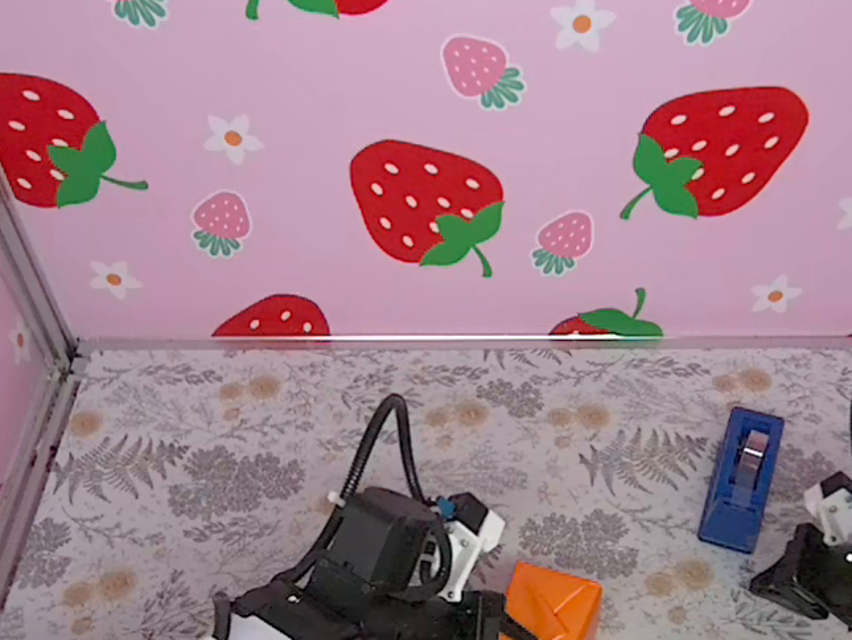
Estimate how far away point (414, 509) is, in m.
0.71
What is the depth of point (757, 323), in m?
1.26
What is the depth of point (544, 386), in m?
1.21
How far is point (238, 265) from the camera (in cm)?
118.1
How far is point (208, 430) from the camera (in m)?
1.16
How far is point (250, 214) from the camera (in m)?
1.13
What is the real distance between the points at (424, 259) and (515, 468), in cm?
28.3
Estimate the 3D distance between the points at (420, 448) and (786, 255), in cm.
50.8
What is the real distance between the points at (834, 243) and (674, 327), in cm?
22.2
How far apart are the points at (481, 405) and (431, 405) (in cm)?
6.1
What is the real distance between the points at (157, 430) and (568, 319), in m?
0.53
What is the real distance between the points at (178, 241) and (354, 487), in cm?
60.6
